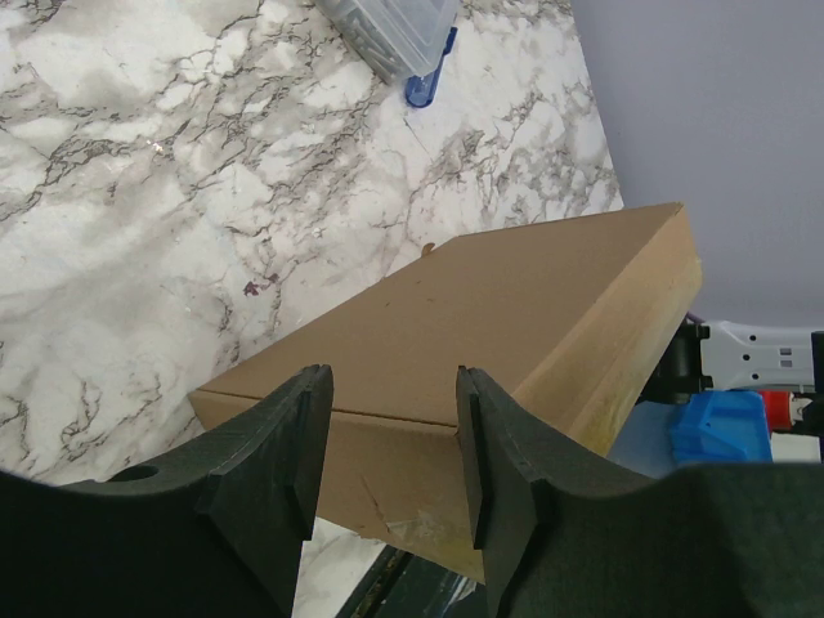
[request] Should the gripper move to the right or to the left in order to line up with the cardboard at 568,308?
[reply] right
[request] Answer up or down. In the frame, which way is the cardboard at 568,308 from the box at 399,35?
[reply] down
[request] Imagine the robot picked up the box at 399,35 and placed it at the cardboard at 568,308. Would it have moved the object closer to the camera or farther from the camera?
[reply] closer
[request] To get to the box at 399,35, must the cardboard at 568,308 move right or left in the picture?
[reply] left
